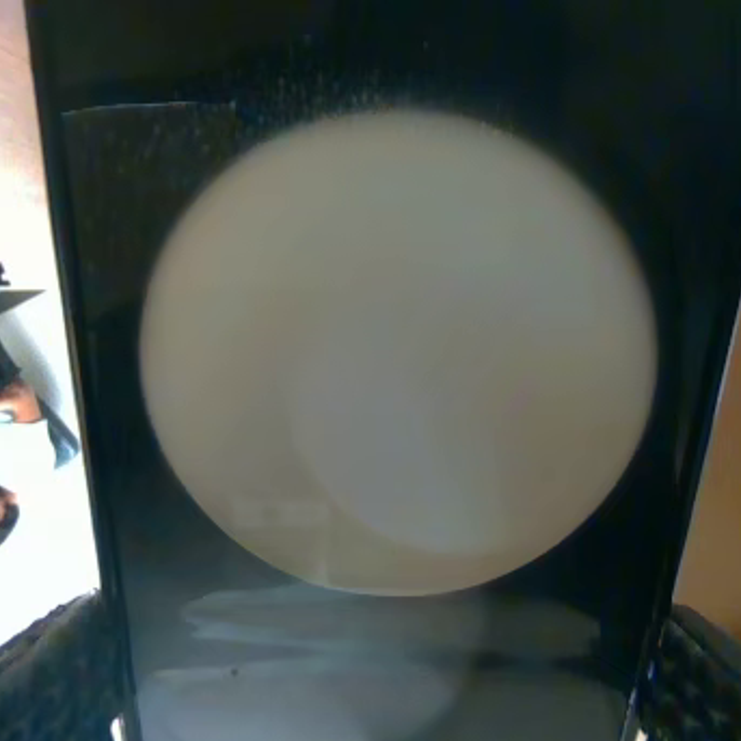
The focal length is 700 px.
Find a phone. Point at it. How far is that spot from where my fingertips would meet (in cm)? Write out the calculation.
Where the fingertips would meet: at (387, 638), depth ≈ 9.5 cm
Phone: at (394, 389), depth ≈ 7.8 cm
Ahead = object depth − fingertip depth = 7.8 − 9.5 = -1.7 cm
Right of the fingertips ≈ 0.1 cm
Down from the fingertips ≈ -3.4 cm
Straight-line distance = √(ahead² + right² + down²) = √((-1.7)² + 0.1² + (-3.4)²) = 3.8 cm
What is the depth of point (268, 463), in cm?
8.1
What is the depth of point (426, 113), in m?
0.07
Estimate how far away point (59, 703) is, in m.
0.08
